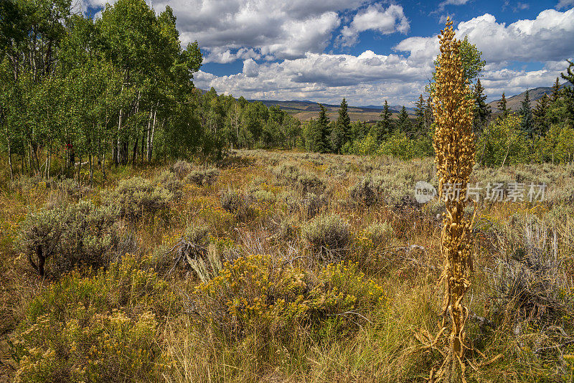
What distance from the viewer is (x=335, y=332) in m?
2.62

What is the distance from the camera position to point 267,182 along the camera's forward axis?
32.7ft

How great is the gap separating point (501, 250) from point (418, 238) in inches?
57.1

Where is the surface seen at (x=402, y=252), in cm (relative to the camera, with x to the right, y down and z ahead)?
(196, 103, 418)

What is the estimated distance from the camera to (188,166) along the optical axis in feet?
45.3

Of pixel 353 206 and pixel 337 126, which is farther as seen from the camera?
pixel 337 126

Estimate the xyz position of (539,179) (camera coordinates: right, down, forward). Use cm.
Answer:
(961, -45, 934)

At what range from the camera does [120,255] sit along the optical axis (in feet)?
12.8

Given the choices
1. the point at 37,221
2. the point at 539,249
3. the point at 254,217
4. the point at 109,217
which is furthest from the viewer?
the point at 254,217

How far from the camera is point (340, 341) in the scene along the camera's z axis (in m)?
2.55

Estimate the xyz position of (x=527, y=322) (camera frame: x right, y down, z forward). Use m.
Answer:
(2.39, 1.30, 2.45)

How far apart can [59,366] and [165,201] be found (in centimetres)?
466

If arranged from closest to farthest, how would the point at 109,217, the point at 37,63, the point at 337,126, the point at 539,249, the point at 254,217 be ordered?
1. the point at 539,249
2. the point at 109,217
3. the point at 254,217
4. the point at 37,63
5. the point at 337,126

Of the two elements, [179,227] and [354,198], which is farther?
[354,198]

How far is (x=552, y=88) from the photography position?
5331cm

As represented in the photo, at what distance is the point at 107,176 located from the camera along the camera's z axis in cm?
1205

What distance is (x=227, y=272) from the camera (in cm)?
278

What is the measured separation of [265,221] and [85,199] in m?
5.58

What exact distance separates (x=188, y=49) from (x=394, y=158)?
17.5 m

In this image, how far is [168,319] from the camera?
293 cm

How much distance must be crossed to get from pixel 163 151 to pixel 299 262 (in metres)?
20.3

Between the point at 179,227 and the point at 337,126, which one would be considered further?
the point at 337,126

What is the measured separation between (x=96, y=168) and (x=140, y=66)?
6.41m
